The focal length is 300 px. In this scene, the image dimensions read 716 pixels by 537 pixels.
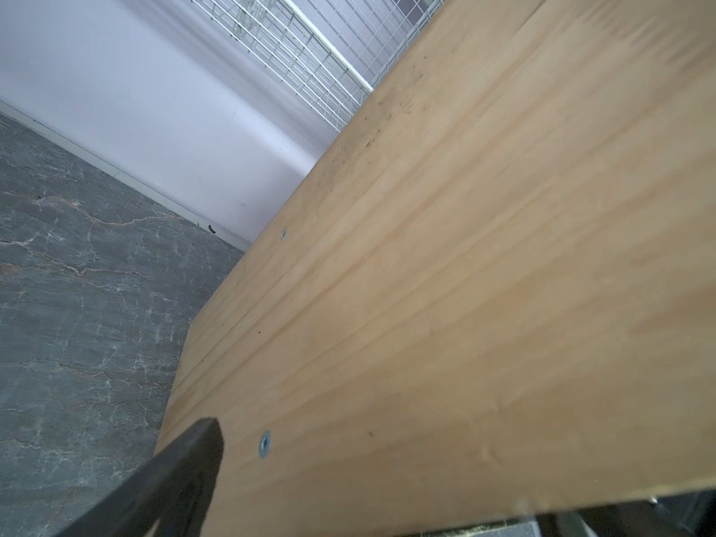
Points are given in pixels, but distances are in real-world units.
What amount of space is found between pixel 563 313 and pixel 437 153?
0.256 feet

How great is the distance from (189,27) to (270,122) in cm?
11.2

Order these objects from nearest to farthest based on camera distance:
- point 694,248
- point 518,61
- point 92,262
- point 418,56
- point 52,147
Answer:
point 694,248
point 518,61
point 418,56
point 92,262
point 52,147

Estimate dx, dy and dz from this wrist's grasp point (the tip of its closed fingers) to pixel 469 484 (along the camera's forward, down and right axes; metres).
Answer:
(-0.031, -0.007, 0.022)

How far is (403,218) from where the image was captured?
0.120 m

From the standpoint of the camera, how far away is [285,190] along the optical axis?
442 millimetres

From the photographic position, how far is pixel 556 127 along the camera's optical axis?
83mm

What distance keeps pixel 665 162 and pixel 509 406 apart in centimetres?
5.6

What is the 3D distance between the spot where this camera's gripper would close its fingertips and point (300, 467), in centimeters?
3.3

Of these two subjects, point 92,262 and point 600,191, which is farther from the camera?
point 92,262

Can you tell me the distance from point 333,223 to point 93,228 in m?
0.323

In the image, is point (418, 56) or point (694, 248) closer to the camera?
point (694, 248)

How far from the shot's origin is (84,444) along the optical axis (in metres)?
0.251

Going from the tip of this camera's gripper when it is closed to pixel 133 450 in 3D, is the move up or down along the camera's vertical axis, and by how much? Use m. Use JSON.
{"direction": "down", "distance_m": 0.098}

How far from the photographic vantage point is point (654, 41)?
0.229 ft

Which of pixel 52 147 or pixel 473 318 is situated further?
pixel 52 147

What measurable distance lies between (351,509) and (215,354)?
20.2 cm

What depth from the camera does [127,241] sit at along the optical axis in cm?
35.5

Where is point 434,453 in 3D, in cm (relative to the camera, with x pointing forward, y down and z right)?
(7.3, 4.2, 1.9)

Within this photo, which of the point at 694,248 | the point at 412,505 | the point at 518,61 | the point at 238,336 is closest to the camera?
the point at 694,248

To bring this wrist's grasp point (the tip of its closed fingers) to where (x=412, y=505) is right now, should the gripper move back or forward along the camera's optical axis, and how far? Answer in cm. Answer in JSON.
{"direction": "back", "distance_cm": 2.2}

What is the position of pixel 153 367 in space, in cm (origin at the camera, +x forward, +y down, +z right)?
(30.9, 9.3, -20.4)

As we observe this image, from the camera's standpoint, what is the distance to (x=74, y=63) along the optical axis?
1.087 ft

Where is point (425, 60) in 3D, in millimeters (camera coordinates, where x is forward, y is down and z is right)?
(163, -107, 37)

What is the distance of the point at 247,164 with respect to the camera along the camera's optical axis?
0.413 metres

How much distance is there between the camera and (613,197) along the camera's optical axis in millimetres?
63

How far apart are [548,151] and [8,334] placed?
38.8 centimetres
